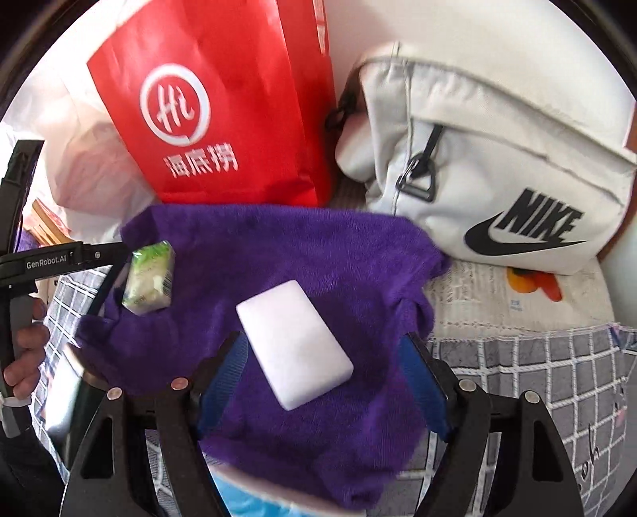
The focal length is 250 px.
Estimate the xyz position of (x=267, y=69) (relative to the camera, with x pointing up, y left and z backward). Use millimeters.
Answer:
(139, 39, -123)

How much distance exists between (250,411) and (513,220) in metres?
0.249

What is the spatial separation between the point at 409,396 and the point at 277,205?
19.4 centimetres

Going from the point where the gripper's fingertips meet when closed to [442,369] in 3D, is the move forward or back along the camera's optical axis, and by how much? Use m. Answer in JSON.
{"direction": "back", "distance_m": 0.052}

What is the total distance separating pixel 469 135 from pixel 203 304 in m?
0.261

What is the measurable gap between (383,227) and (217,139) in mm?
163

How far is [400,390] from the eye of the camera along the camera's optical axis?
12.9 cm

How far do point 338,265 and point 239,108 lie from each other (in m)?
0.156

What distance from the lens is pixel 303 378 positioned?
13.6 centimetres

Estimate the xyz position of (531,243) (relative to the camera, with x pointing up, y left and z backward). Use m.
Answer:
(0.023, -0.181, -0.156)

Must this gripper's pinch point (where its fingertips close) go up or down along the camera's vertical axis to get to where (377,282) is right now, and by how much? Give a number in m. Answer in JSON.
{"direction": "up", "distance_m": 0.027}

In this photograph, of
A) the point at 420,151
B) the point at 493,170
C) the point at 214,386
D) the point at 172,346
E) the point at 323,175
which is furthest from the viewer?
the point at 323,175

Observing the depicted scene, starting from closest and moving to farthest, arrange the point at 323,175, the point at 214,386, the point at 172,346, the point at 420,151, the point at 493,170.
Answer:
1. the point at 214,386
2. the point at 493,170
3. the point at 420,151
4. the point at 172,346
5. the point at 323,175

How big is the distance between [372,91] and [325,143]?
7.9 centimetres

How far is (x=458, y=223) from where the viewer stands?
0.572 feet

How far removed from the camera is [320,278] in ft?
0.684

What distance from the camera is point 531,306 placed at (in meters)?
0.173

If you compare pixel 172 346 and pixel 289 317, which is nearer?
pixel 289 317

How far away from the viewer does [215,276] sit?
22.4 cm

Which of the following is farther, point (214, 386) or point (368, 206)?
point (368, 206)

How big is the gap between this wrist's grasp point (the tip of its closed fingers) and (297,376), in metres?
0.033

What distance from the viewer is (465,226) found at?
173 mm

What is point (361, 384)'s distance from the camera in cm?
15.3

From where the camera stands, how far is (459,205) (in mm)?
164

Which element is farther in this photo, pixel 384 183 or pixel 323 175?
pixel 323 175

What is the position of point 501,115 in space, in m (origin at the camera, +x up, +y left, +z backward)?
(0.108, -0.123, -0.110)

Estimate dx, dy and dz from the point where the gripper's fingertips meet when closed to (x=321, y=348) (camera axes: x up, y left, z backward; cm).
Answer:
(-1.2, 0.2, -1.8)
